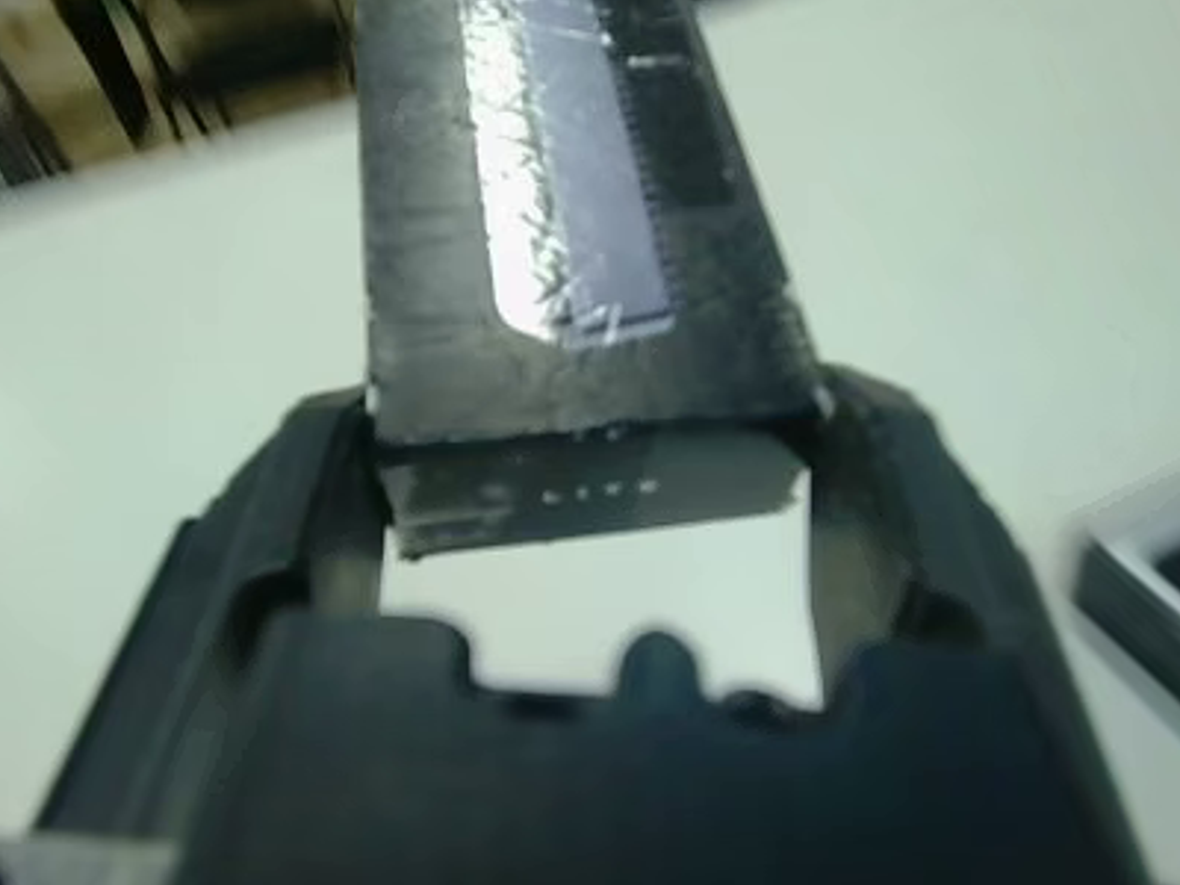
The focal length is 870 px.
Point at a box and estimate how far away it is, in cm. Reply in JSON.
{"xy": [591, 349], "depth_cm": 10.2}
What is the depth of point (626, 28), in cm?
13.1
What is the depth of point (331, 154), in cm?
57.3
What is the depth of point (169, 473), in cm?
35.2
